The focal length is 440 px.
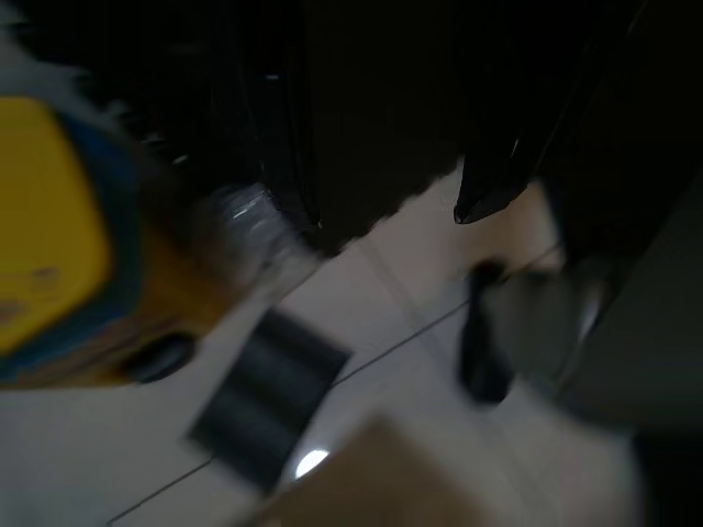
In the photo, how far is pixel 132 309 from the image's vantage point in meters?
0.348

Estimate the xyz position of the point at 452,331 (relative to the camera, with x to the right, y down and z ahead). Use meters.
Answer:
(0.140, 0.082, 0.599)

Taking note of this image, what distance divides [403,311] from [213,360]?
273mm

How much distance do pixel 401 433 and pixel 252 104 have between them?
1.889 feet

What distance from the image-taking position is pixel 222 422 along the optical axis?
0.591m

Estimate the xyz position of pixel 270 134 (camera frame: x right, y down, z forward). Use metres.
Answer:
(-0.014, -0.023, 0.073)

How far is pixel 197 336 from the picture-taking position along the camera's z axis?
58.7 cm

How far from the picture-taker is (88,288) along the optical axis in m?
0.286

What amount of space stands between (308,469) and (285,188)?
1.877ft

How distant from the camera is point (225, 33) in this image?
61 millimetres

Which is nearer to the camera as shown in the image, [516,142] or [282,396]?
[516,142]

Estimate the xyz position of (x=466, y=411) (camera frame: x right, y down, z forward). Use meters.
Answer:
(0.155, 0.188, 0.582)

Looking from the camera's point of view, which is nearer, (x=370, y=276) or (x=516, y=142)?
(x=516, y=142)

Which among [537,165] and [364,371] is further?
[364,371]

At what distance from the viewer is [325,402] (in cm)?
59.5

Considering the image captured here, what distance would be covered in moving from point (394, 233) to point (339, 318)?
144 mm

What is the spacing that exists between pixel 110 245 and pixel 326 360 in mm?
355

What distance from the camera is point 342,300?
0.608 m

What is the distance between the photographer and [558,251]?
1.996 feet

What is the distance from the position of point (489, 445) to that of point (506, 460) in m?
0.030

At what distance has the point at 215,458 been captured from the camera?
0.585m
